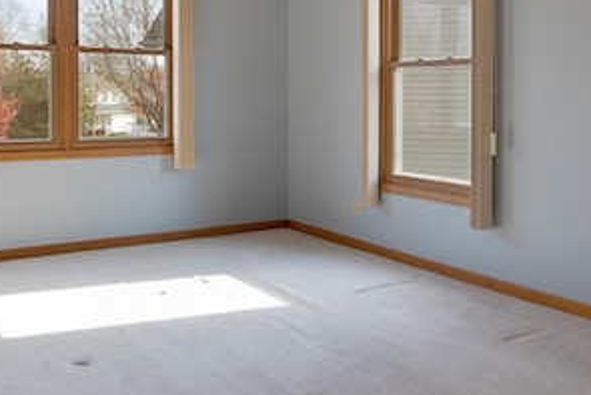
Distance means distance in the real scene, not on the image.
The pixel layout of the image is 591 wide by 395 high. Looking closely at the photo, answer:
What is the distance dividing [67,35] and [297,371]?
309 centimetres

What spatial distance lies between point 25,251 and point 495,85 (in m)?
3.30

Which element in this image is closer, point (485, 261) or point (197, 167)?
point (485, 261)

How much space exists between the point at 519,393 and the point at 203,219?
330 centimetres

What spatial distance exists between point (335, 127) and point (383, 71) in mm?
666

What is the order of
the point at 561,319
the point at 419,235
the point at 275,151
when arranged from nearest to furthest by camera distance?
the point at 561,319 < the point at 419,235 < the point at 275,151

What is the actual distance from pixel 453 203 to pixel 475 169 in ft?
1.31

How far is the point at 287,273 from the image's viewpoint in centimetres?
473

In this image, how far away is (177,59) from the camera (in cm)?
540

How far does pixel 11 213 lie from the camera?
485cm

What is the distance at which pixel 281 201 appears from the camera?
621 centimetres

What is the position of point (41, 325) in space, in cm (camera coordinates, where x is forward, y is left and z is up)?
(357, 129, -64)

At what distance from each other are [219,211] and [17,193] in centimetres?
166

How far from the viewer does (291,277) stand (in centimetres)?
464

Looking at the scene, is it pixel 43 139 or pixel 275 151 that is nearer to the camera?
pixel 43 139

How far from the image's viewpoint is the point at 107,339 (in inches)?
134

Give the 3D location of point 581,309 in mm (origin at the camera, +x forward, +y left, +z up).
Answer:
(3993, -1486, -573)

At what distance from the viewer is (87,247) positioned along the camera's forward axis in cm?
519

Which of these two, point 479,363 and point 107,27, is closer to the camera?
point 479,363

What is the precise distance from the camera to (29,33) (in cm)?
482

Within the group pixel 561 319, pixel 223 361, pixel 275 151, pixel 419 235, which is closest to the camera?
pixel 223 361

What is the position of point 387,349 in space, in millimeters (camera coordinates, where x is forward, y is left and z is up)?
(3394, -408, -683)

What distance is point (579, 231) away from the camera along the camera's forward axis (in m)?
3.98
